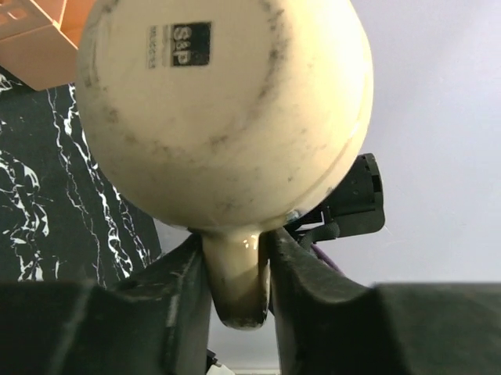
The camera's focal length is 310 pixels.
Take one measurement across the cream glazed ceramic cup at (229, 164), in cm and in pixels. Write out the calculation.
True size: about 8.0 cm
Opposite edges: (99, 164), (351, 164)
Size in the image = 351 - 99 = 252 px
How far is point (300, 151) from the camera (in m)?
0.09
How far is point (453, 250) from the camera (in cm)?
51.3
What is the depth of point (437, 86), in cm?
44.7
